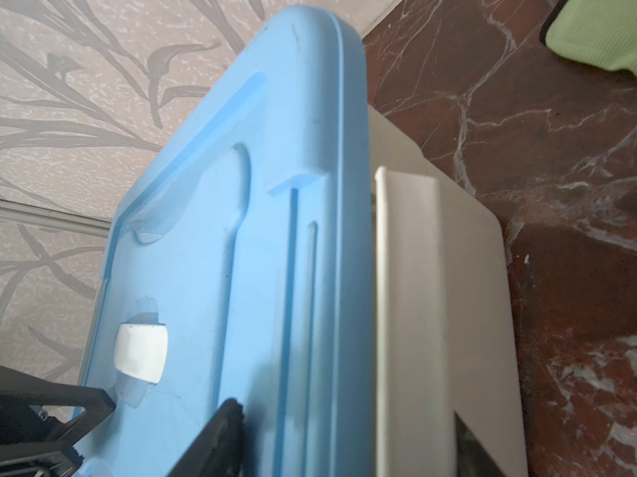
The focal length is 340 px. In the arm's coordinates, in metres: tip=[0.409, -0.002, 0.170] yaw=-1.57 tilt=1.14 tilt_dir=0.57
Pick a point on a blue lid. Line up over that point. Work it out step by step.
Blue lid: at (239, 257)
Spot straight below the gripper: (326, 414)
Gap right in the picture ≈ -0.025 m
Gap up in the picture ≈ 0.044 m
Picture right, in the arm's axes = (cos(yaw), sin(yaw)) = (cos(-1.57), sin(-1.57)) = (0.001, -1.000)
Picture up, in the arm's axes = (-sin(yaw), cos(yaw)) = (1.000, 0.001)
Move = gap right * picture right + gap up * picture up = -0.025 * (0.001, -1.000) + 0.044 * (1.000, 0.001) = (0.044, 0.025) m
New position = tip + move = (0.409, -0.002) + (0.044, 0.025) = (0.453, 0.023) m
Length of the move = sqrt(0.044^2 + 0.025^2) = 0.051 m
Lined up already (within 0.02 m)? 0.051 >= 0.02, so no
